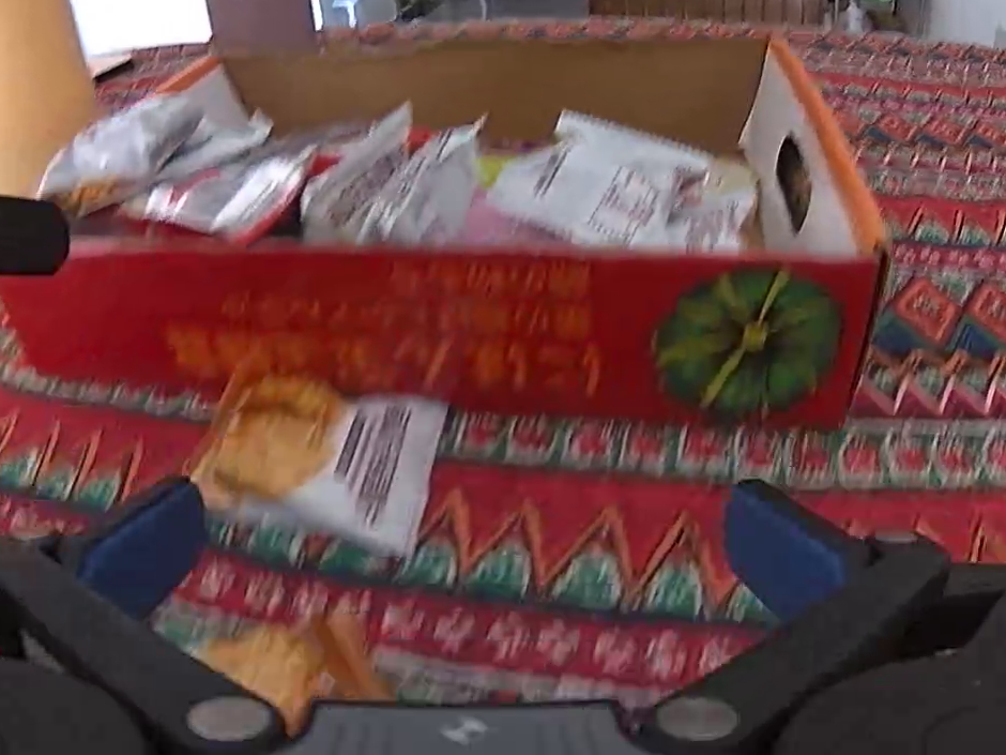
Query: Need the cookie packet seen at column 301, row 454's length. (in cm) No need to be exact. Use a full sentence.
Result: Based on the photo, the length of the cookie packet seen at column 301, row 454 is estimated at 7cm.
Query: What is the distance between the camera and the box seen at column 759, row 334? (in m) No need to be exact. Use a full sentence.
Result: The z-distance from the camera to the box seen at column 759, row 334 is 0.22m.
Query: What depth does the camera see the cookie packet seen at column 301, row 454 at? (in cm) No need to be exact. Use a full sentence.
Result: Along the camera's viewing axis, the cookie packet seen at column 301, row 454 is 24cm out.
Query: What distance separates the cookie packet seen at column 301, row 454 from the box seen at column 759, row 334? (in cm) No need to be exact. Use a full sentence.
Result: The direct distance between the cookie packet seen at column 301, row 454 and the box seen at column 759, row 334 works out to 14cm.
